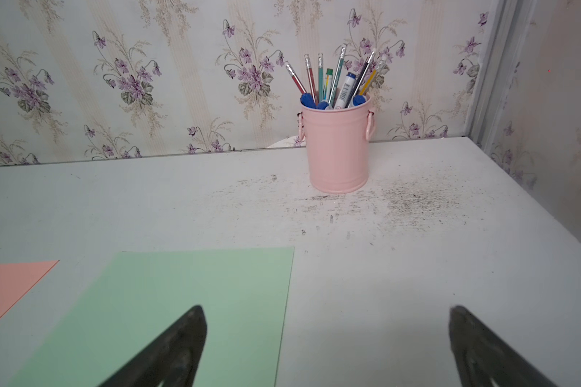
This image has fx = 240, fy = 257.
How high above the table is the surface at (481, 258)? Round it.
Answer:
0 cm
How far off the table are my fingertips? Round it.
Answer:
12 cm
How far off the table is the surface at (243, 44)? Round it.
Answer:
16 cm
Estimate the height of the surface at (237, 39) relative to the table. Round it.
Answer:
17 cm
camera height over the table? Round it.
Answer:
21 cm
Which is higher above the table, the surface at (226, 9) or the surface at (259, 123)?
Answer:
the surface at (226, 9)
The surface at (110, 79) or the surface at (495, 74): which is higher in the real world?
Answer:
the surface at (110, 79)
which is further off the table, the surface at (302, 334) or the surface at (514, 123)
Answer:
the surface at (514, 123)
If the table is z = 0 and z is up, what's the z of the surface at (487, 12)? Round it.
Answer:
18 cm
